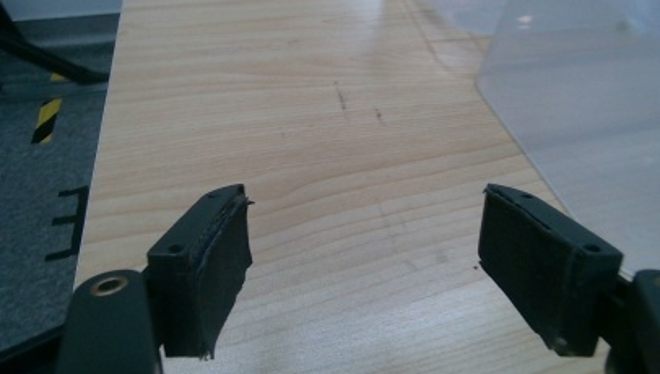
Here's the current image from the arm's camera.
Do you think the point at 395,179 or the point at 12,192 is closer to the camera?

The point at 395,179.

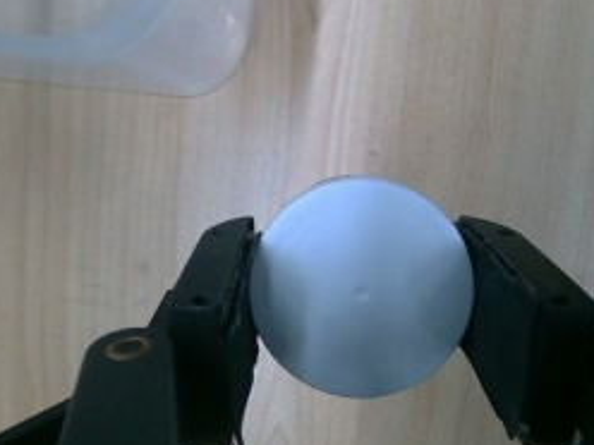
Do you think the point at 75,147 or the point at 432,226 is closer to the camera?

The point at 432,226.

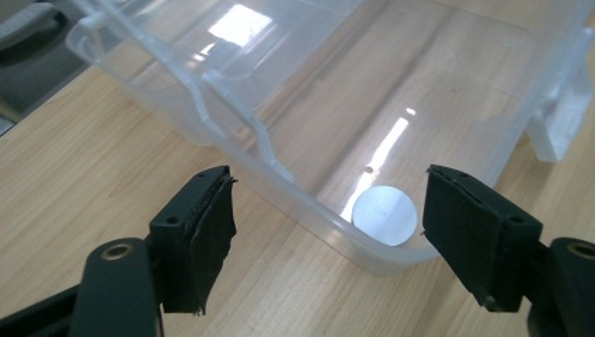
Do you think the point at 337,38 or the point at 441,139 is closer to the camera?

The point at 441,139.

